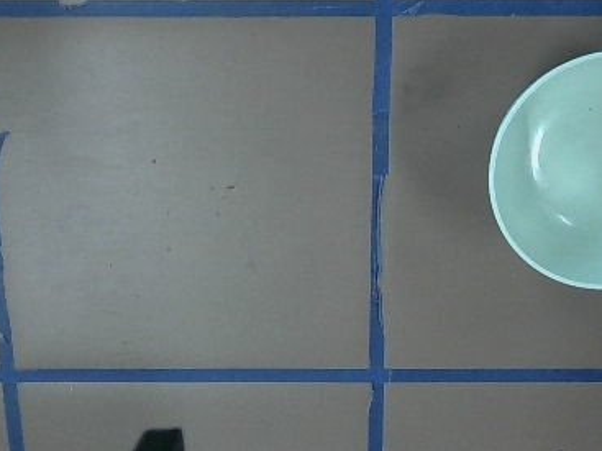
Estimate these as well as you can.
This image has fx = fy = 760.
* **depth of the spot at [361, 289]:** 0.49 m
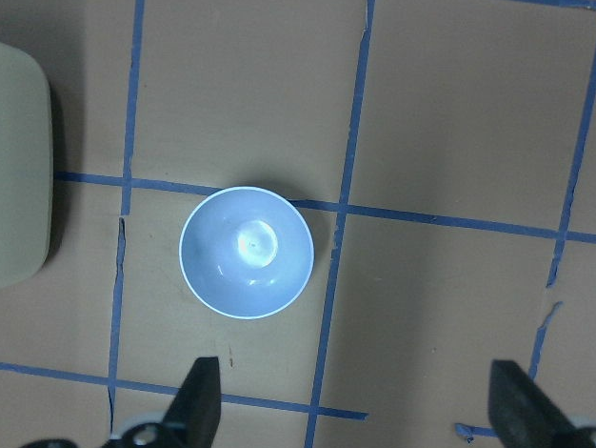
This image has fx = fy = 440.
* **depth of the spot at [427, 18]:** 0.45 m
